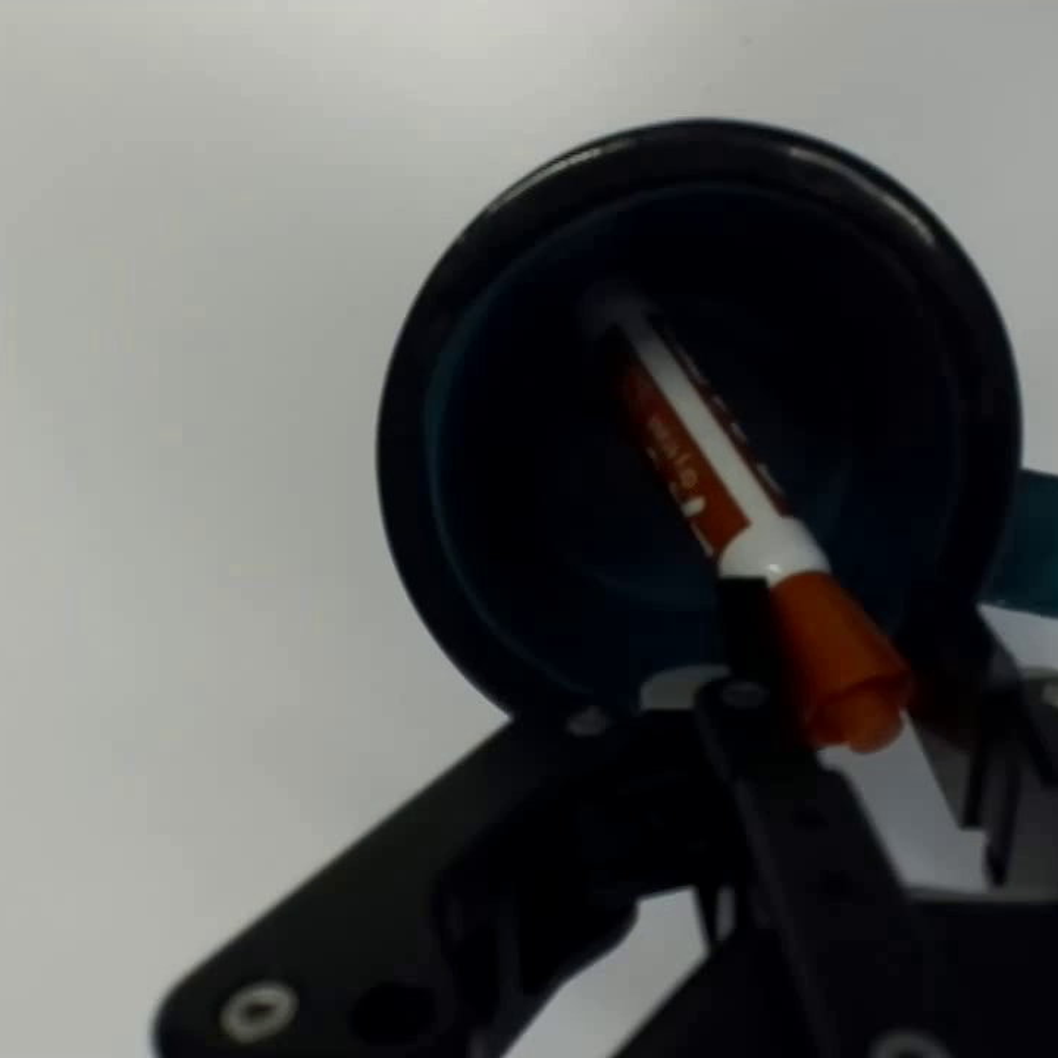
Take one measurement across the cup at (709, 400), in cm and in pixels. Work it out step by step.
True size ≈ 9.7 cm
Endpoints: (378, 476), (1007, 333)
Apparent size = sqrt((1007 - 378)^2 + (476 - 333)^2) = 645 px
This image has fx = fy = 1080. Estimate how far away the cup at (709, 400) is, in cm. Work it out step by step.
Distance from the camera = focal length * true size / apparent size = 1080 * 9.7 / 645 = 16.2 cm
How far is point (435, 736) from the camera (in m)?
0.273
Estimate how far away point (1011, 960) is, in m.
0.089
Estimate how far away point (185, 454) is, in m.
0.264
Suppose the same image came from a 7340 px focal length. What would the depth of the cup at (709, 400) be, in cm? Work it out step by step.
Distance from the camera = focal length * true size / apparent size = 7340 * 9.7 / 645 = 110.4 cm
